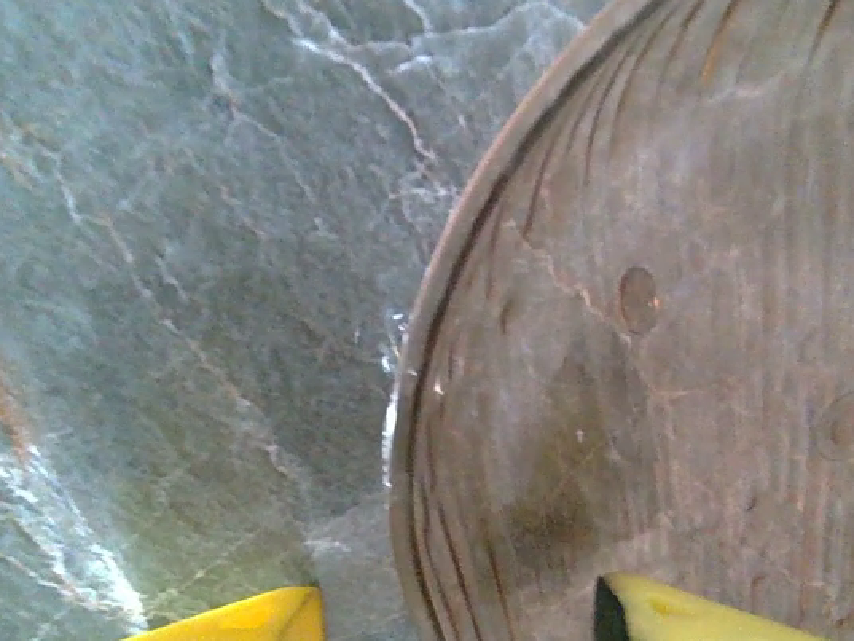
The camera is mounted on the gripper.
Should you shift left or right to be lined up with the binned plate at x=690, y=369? right
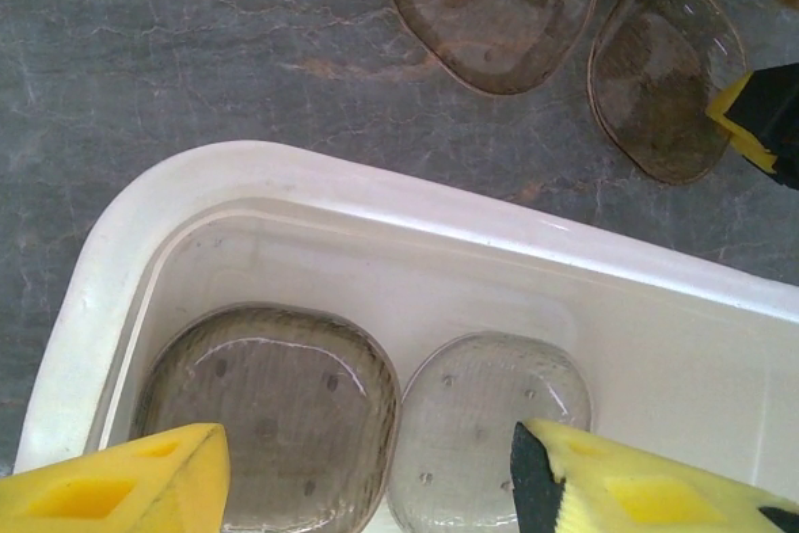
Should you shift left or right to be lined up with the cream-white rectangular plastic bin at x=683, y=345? right
